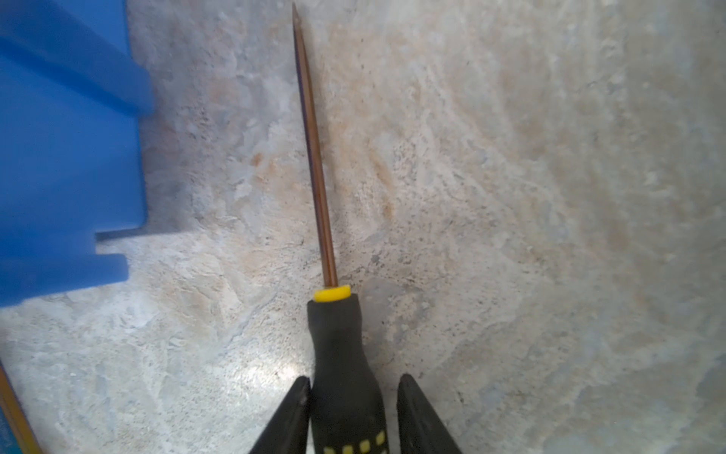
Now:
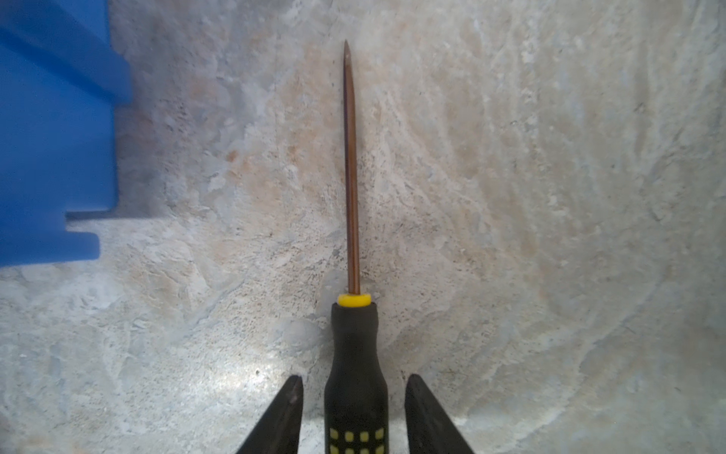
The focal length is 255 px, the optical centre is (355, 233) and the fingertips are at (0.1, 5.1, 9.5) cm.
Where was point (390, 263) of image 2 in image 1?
[439, 267]
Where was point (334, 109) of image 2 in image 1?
[366, 95]
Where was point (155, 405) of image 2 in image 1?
[194, 425]
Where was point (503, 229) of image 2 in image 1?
[582, 219]
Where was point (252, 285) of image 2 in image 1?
[286, 299]
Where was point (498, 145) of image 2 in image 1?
[571, 115]
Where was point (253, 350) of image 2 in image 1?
[290, 369]
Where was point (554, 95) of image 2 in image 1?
[647, 41]
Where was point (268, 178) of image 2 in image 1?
[296, 180]
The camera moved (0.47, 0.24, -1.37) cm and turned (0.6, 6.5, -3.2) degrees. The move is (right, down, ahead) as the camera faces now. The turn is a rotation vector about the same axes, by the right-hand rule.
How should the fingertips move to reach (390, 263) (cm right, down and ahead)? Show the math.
Same point in image 1: (439, 267)
Lens distortion: small
Corrected for the turn = (439, 267) rotated by (-0.6, -6.5, 3.2) degrees = (406, 272)
Shift in x = 406 − 390 = 16 px
Pixels from centre = 406 − 355 = 51 px
Depth = (focal length × move right − pixels from centre × move ahead) ÷ shift = (255 × 0.47 − 51 × (-1.37)) ÷ 16 = (119.85 − (-69.87)) ÷ 16 = 189.72 ÷ 16 = 11.9 cm
Right of the camera = (x − centre x) × depth ÷ focal length = (390 − 355) × 11.9 ÷ 255 = 1.6 cm
Down from the camera = (y − centre y) × depth ÷ focal length = (263 − 233) × 11.9 ÷ 255 = 1.4 cm
From the fingertips = (right, down, depth) − fingertips = (1.6, 1.4, 11.9) − (0.1, 5.1, 9.5) = (1.5, -3.7, 2.4) cm
Is that point where the fingertips would close? no
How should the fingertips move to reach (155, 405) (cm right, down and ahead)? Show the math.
Same point in image 1: (194, 425)
Lens distortion: small
Corrected for the turn = (194, 425) rotated by (-0.6, -6.5, 3.2) degrees = (137, 435)
Shift in y = 435 − 405 = 30 px
Pixels from centre = 435 − 233 = 202 px
Depth = (focal length × move down − pixels from centre × move ahead) ÷ shift = (255 × 0.24 − 202 × (-1.37)) ÷ 30 = (61.2 − (-276.74)) ÷ 30 = 337.94 ÷ 30 = 11.3 cm
Right of the camera ≈ -8.9 cm
Down from the camera ≈ 7.1 cm
From the fingertips = (right, down, depth) − fingertips = (-8.9, 7.1, 11.3) − (0.1, 5.1, 9.5) = (-9.0, 2.0, 1.8) cm
Is that point where the fingertips would close? no
